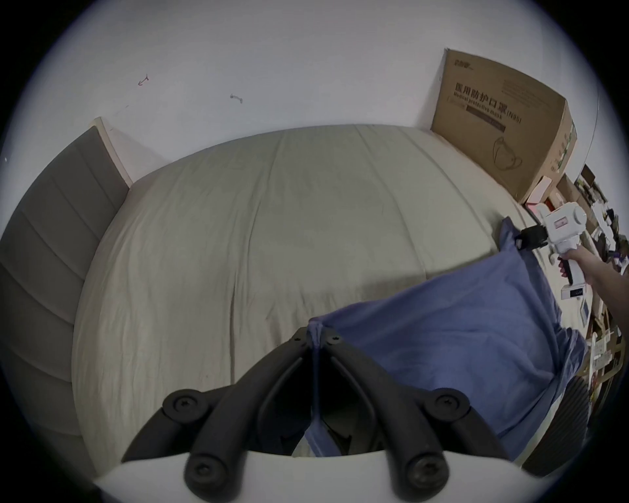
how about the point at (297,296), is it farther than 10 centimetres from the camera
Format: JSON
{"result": true}
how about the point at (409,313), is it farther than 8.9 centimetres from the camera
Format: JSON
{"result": true}
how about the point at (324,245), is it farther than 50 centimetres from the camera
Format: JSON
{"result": false}
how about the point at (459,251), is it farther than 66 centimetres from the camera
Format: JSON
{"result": false}
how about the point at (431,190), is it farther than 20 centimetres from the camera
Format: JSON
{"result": true}
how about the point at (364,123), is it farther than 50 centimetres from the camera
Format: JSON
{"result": true}
